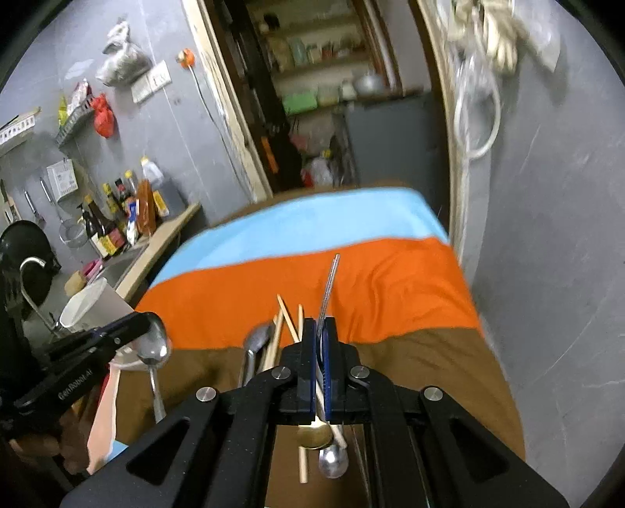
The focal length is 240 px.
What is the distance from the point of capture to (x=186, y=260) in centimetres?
42.6

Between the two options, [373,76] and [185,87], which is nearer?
[185,87]

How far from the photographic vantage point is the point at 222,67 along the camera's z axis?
1.720 feet

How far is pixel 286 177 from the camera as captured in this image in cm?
152.7

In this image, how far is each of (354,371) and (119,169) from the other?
108.8 cm

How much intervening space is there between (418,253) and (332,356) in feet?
0.804

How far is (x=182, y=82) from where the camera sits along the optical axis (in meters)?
0.510

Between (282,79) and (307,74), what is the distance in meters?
0.207

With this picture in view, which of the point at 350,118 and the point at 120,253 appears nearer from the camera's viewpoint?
the point at 120,253

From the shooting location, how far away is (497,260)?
736 millimetres

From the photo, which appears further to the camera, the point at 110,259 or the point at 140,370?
the point at 110,259

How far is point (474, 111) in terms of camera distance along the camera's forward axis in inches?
19.90

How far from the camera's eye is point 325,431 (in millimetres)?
156

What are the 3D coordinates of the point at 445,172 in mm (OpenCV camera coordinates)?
(515, -357, 794)

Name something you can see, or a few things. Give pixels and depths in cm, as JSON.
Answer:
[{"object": "gold-coloured spoon", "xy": [312, 434], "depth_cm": 15.5}]

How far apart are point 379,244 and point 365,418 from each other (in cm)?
27.8

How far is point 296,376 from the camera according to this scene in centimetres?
8.1

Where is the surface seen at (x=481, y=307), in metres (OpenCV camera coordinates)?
(0.783, 0.207, 0.915)
